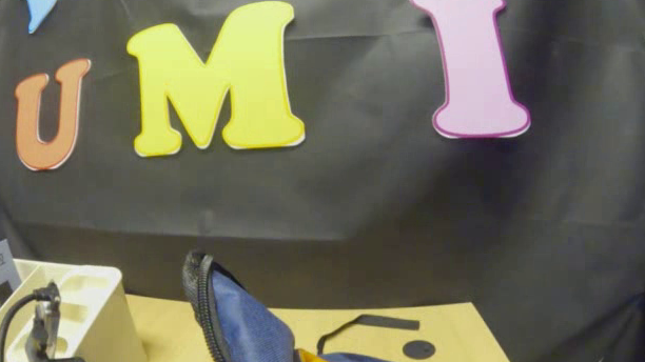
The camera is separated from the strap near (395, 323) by 22.4 inches.
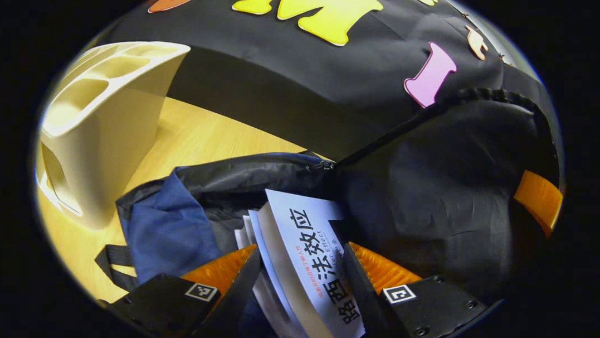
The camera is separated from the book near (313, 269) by 4.3 inches.
